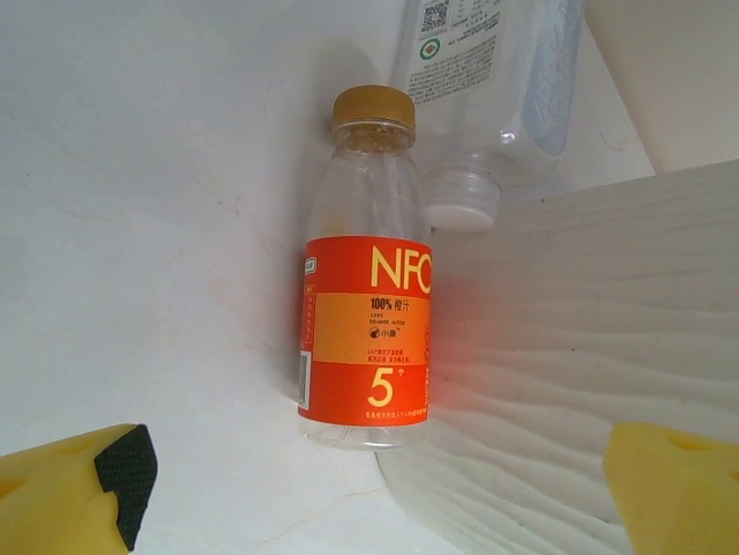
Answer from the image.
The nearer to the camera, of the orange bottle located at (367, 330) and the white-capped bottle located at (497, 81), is the orange bottle.
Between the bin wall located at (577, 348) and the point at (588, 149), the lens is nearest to the bin wall located at (577, 348).
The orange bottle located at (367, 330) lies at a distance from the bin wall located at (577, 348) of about 8.0 cm.
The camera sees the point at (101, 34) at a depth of 16.3 cm.
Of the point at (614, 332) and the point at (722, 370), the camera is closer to the point at (722, 370).
